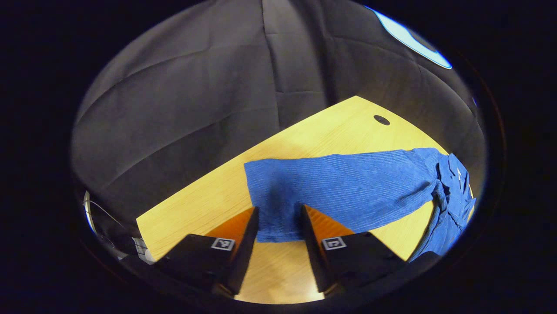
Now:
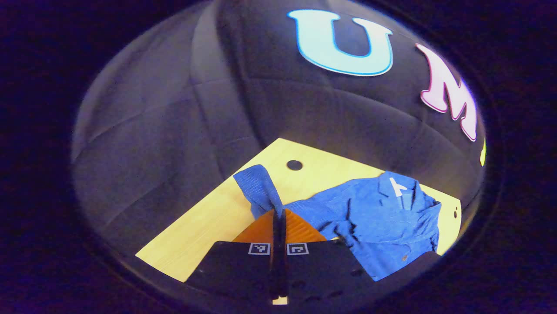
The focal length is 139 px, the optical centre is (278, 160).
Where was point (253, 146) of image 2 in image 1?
[320, 102]
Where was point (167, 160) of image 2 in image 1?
[224, 98]
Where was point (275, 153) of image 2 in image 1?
[357, 106]
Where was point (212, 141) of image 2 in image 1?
[281, 88]
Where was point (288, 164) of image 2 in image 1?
[375, 117]
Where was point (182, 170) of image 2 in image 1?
[239, 112]
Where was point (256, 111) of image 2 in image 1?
[336, 65]
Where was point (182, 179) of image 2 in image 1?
[236, 122]
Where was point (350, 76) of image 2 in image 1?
out of view
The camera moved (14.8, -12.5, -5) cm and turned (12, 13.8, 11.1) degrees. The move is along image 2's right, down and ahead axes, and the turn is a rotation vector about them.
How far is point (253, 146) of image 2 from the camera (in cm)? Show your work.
In image 1: (320, 102)
Lens distortion: too large to triangulate
Estimated depth ~ 74.6 cm
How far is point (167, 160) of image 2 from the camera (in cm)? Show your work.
In image 1: (224, 98)
Lens distortion: too large to triangulate
Estimated depth ~ 48.3 cm
